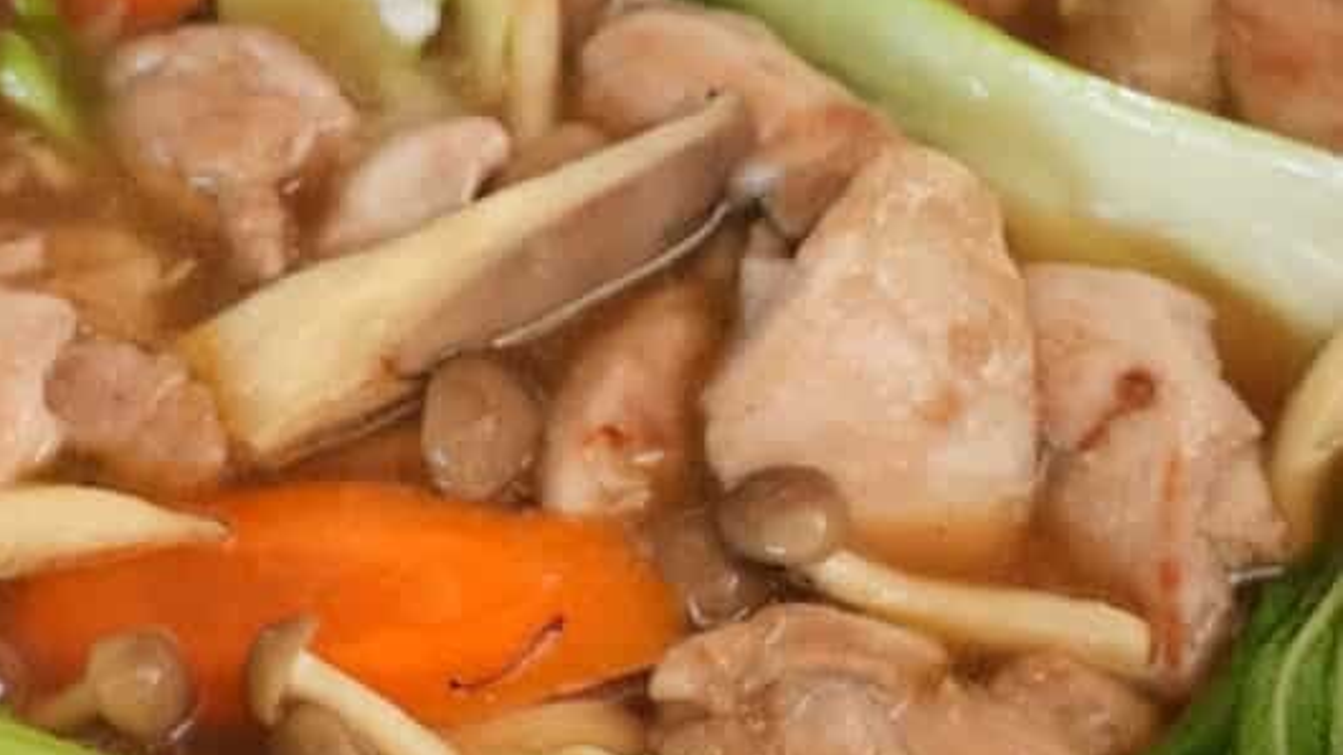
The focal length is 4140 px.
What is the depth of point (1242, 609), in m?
0.411
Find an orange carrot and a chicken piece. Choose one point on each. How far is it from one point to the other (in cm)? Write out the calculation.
Orange carrot: pixel (368, 599), depth ≈ 40.2 cm
Chicken piece: pixel (890, 733), depth ≈ 39.4 cm
Difference across the image ≈ 5.1 cm
Depth difference = 40.2 - 39.4 = 0.8 cm
Straight-line distance = √(difference across the image² + depth difference²) = √(5.1² + 0.8²) = 5.2 cm
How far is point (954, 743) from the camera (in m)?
0.393
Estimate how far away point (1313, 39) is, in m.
0.451
